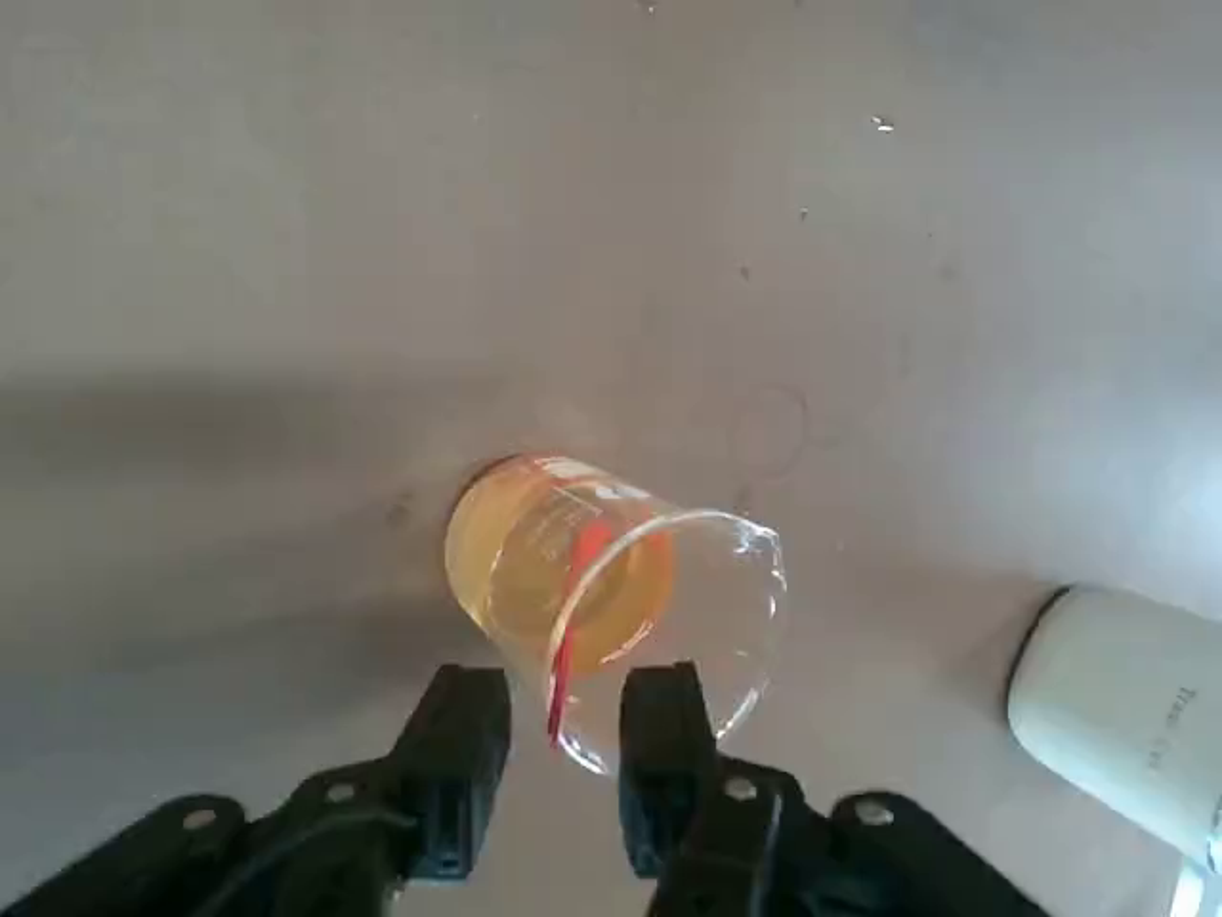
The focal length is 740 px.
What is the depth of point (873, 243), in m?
0.328
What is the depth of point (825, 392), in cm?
33.4
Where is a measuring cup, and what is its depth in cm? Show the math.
Pixel: (613, 587)
Opposite edges: (448, 569), (765, 678)
Apparent size = sqrt((765 - 448)^2 + (678 - 569)^2) = 335 px
Real size: about 11.0 cm
Distance = focal length * real size / apparent size = 740 * 11.0 / 335 = 24.3 cm
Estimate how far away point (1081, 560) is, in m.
0.483
